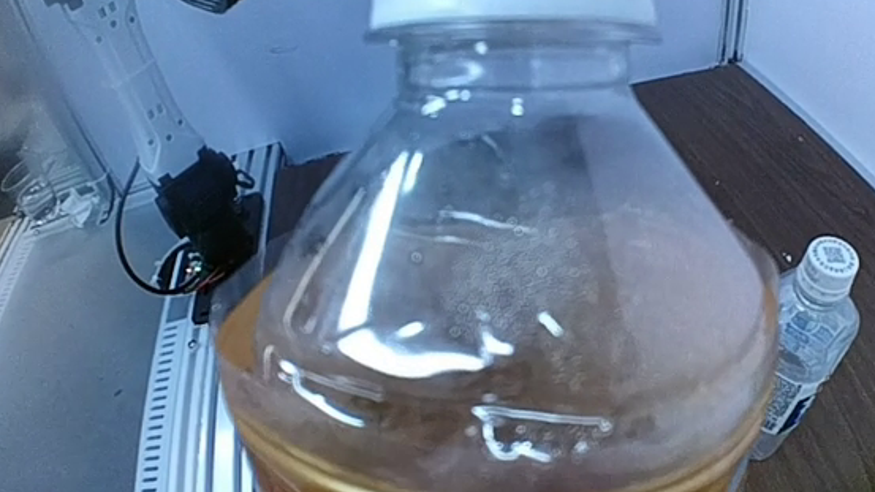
If you cut the picture in two and binned the half without the bottle at (x=820, y=318), which half, left or right, did you bin? Answer: Left.
Counting pixel columns from the left edge, does the white cap at (x=829, y=266) come after the middle column? Answer: Yes.
Splitting the image down the middle and listing items per half, on which half's list, right or left, does the white cap at (x=829, y=266) not appear? Answer: Left.
If I nudge the bottle at (x=820, y=318) horizontally to increase its separation from the gripper, does it move left or right? Answer: Right.
